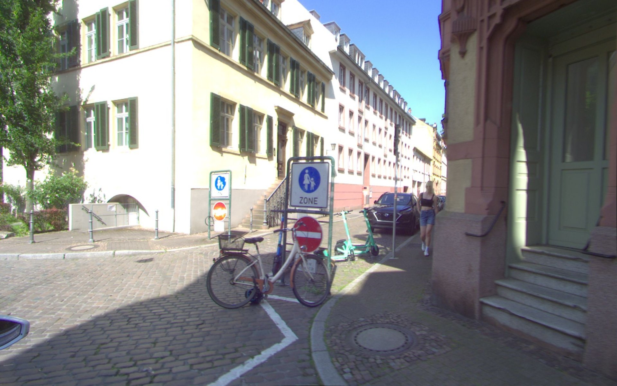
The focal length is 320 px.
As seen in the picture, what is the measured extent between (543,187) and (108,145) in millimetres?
13930

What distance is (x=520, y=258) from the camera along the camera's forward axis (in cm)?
368

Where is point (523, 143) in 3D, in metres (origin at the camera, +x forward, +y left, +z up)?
(3.66, -2.49, 0.62)

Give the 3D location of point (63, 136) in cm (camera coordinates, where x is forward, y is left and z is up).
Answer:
(1282, 999, 245)

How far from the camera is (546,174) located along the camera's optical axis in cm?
381

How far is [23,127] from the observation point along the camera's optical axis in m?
11.7

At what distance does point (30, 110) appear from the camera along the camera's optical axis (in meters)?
11.5

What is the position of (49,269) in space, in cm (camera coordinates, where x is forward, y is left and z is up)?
(662, 544, -141)

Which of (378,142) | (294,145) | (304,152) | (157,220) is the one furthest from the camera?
(378,142)

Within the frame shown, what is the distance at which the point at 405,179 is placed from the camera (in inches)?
1681

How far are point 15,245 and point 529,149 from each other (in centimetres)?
1145

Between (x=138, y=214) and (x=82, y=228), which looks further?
(x=138, y=214)

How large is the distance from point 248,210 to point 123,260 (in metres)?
6.57

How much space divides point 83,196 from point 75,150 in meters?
2.69

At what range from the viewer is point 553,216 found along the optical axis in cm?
382

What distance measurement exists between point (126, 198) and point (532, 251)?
13.8 metres

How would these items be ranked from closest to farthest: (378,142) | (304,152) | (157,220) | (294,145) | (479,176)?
(479,176) < (157,220) < (294,145) < (304,152) < (378,142)

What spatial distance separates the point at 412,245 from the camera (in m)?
9.62

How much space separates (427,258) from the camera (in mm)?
7586

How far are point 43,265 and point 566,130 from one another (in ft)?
31.3

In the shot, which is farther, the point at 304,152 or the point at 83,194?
the point at 304,152

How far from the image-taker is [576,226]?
363 cm

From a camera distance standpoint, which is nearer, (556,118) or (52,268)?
(556,118)
